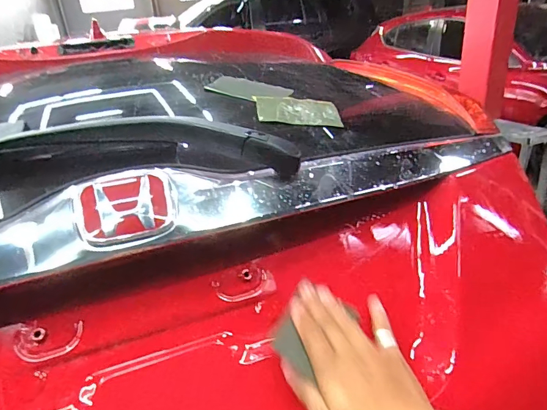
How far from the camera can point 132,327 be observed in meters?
0.41

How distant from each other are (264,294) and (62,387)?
0.21 meters

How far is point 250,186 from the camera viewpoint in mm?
449

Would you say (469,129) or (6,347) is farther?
(469,129)

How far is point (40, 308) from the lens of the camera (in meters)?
0.40

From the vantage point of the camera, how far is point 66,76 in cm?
78.7

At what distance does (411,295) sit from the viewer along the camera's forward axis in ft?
1.50

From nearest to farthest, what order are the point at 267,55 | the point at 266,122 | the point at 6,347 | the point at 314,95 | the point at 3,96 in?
the point at 6,347
the point at 266,122
the point at 314,95
the point at 3,96
the point at 267,55

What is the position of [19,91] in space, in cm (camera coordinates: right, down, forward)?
(-46.5, -20.7, 75.1)

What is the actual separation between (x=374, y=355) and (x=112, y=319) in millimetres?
261

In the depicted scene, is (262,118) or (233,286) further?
(262,118)

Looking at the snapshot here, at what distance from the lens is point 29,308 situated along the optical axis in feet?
1.30

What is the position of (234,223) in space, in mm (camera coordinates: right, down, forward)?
(-41, 20, 426)

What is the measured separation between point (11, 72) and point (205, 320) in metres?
0.62

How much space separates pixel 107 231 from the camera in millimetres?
394

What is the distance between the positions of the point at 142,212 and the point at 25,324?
0.505ft

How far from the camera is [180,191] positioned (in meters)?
0.43

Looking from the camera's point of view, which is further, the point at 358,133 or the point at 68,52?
the point at 68,52

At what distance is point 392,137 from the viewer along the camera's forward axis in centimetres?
57.2

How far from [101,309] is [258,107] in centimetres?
32.8

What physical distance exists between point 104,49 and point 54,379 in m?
0.64

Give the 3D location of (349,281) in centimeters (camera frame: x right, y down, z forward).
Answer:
(8.7, 8.8, 46.8)

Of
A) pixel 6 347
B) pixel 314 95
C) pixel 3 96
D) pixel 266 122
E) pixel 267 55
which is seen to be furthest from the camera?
pixel 267 55
